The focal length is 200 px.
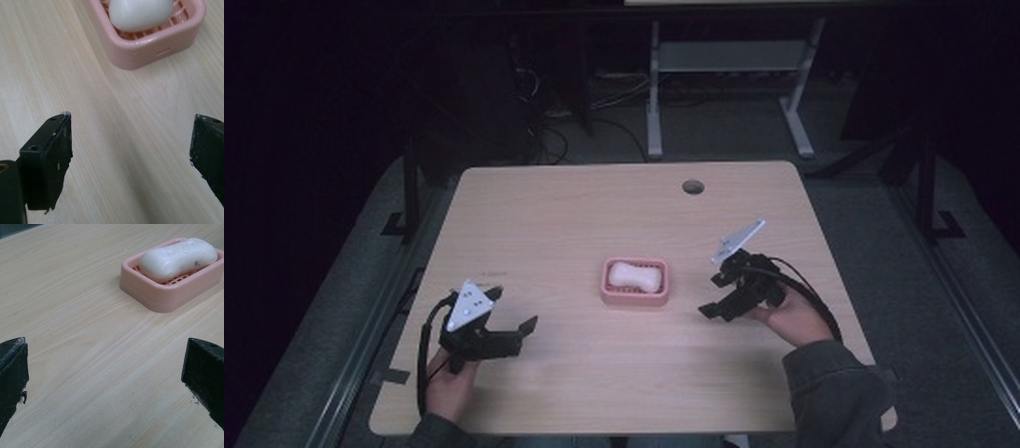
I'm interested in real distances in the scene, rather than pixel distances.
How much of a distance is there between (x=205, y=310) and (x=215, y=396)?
194 mm

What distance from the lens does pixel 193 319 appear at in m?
0.24

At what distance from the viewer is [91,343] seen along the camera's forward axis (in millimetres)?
219

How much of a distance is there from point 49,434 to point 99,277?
0.727ft

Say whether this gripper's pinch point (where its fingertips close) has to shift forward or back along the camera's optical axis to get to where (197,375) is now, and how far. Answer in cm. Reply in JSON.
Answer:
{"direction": "back", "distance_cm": 2.3}

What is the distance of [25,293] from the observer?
27.8 centimetres

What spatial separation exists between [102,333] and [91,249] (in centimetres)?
20.2

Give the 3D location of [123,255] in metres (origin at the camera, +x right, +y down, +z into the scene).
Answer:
(0.019, -0.136, 0.344)

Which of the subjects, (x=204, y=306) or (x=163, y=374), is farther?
(x=204, y=306)

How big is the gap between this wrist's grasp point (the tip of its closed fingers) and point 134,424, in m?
0.09

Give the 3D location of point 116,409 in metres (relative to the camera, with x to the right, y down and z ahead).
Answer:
(0.003, 0.062, 0.173)

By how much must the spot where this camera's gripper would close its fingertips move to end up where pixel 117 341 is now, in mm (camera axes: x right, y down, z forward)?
(10, -1, 107)

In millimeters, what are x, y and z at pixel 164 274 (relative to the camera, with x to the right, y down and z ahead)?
(59, -69, 237)

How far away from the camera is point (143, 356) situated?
0.21 meters

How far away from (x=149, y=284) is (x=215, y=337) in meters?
0.09

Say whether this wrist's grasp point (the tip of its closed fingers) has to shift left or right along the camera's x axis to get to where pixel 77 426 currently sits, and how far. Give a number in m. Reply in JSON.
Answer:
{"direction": "left", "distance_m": 0.024}

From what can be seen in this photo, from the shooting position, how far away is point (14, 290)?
282mm

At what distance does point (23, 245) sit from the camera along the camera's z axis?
379 millimetres

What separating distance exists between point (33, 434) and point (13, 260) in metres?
0.30

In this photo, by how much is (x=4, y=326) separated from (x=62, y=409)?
13.4 centimetres

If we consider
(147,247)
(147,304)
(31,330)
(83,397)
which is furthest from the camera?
(147,247)

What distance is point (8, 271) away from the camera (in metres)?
0.32

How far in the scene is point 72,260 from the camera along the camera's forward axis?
33.5 centimetres

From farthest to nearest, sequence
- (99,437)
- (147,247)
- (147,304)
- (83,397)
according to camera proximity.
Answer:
(147,247), (147,304), (83,397), (99,437)

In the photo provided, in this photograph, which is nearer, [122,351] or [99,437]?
[99,437]

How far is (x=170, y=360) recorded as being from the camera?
207 millimetres

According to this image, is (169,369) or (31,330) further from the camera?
(31,330)
